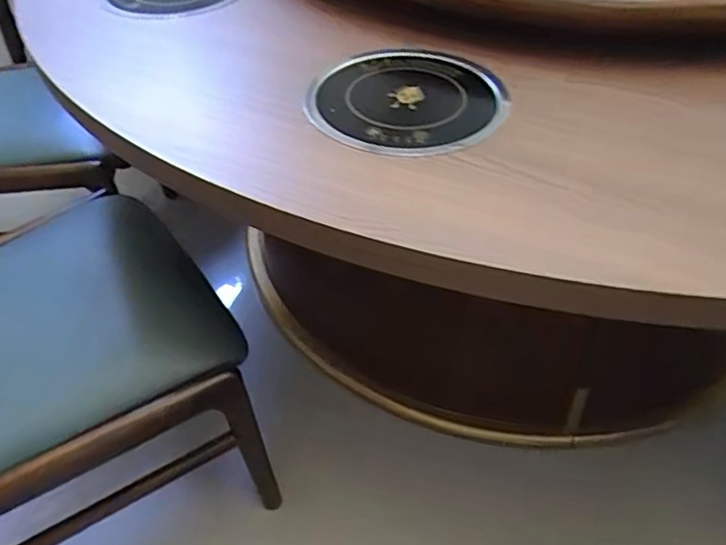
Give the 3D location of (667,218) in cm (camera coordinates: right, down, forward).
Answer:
(25.9, -4.6, 50.3)

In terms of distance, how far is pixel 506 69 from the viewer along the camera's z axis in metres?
0.72

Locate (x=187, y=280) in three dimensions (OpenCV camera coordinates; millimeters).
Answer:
(-263, 13, 867)

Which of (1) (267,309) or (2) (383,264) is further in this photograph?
(1) (267,309)

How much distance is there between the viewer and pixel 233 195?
528 millimetres

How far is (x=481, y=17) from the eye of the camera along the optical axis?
71.1 centimetres

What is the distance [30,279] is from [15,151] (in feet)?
1.51

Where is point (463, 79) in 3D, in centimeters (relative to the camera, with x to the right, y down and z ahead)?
(11.5, -22.1, 67.0)

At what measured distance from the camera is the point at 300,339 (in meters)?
1.26

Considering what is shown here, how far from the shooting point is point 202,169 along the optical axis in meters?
0.54

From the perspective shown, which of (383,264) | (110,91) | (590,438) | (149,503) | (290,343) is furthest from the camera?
(290,343)

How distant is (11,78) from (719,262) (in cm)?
143.1

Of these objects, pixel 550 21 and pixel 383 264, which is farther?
pixel 550 21

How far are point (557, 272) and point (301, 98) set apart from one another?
1.058ft

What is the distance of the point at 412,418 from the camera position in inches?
45.91

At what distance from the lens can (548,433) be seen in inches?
43.97

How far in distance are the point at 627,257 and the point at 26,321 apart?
80.5cm

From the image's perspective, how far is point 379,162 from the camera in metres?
0.55

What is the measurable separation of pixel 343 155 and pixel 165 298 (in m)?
0.41

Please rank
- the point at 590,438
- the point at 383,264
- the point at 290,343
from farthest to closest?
the point at 290,343 → the point at 590,438 → the point at 383,264

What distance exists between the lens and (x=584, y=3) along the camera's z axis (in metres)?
0.69

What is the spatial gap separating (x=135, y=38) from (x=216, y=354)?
42.5 cm

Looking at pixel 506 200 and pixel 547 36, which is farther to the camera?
pixel 547 36
